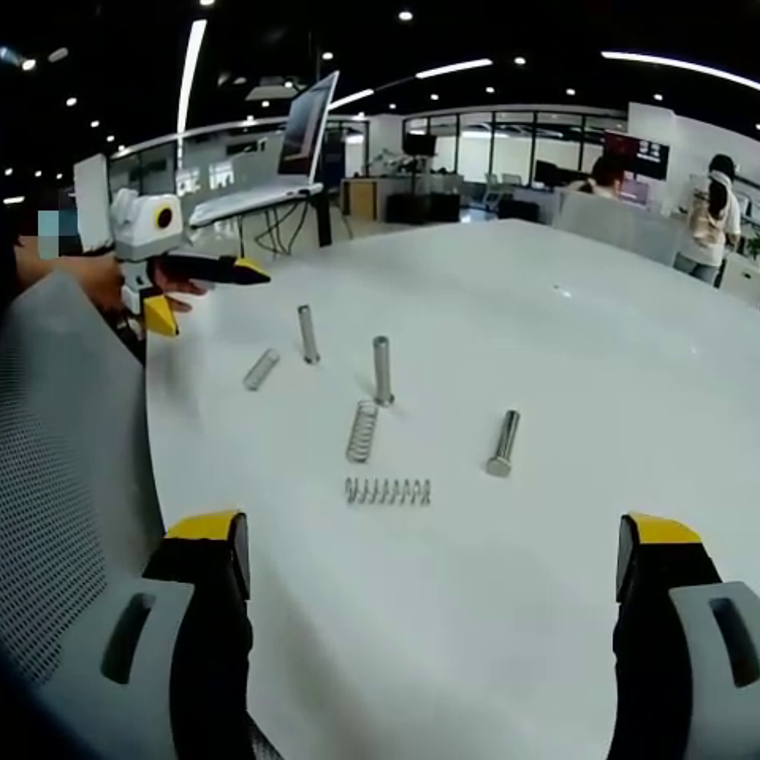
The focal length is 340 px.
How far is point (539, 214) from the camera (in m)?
4.39
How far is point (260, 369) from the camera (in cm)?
31.2
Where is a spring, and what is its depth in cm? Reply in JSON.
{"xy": [388, 491], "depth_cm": 20.5}
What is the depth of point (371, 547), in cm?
17.2
